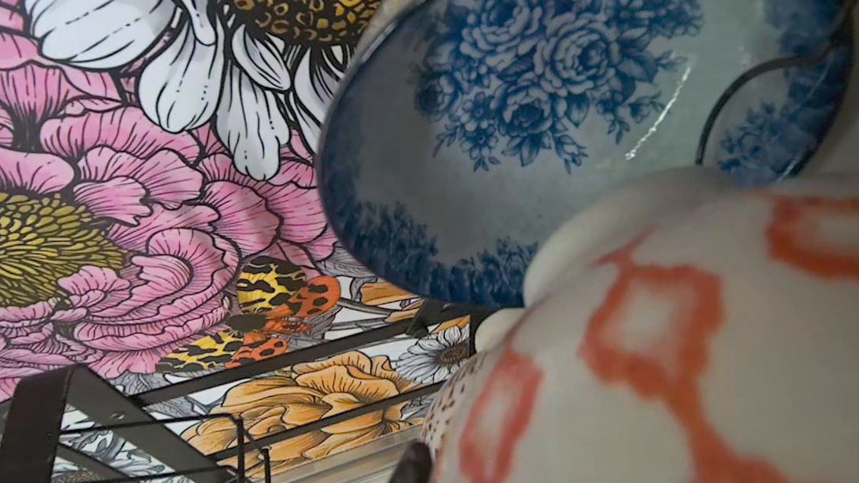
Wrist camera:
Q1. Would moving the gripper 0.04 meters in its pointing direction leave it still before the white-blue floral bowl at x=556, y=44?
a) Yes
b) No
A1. a

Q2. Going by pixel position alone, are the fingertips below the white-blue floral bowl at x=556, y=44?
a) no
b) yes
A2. b

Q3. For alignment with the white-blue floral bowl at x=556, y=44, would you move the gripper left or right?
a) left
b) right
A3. b

